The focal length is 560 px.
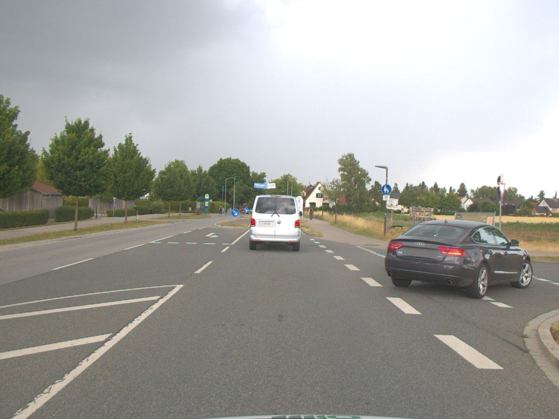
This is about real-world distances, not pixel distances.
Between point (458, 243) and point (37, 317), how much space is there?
22.9ft

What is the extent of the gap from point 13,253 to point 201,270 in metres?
7.76

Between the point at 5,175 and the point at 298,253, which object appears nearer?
the point at 298,253

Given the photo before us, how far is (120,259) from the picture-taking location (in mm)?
15886

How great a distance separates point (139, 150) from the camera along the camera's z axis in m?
50.1

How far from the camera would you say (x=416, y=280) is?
406 inches

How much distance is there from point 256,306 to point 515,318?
388 cm

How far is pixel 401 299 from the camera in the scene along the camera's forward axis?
977 cm

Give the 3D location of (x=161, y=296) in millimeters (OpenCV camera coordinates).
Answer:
(-1993, 1407, 9613)

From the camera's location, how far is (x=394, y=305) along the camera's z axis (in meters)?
9.10

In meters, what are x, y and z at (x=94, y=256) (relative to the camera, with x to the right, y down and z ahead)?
(-5.50, 1.33, 16.81)

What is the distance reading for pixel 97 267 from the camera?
1385 cm

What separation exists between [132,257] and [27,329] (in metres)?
9.67

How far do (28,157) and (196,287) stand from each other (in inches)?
755

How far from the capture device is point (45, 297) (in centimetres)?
923

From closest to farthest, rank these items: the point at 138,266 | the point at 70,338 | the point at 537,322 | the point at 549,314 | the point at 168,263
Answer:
1. the point at 70,338
2. the point at 537,322
3. the point at 549,314
4. the point at 138,266
5. the point at 168,263

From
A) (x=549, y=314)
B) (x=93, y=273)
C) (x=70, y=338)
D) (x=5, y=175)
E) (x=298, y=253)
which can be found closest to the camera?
(x=70, y=338)

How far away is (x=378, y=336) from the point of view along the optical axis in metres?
6.83

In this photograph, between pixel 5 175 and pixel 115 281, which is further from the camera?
pixel 5 175

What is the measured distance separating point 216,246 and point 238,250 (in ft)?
5.94

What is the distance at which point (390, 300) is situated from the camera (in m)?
9.47

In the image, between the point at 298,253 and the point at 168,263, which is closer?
the point at 168,263

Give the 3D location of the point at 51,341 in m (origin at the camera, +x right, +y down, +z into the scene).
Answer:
(-2.56, 1.41, 6.36)
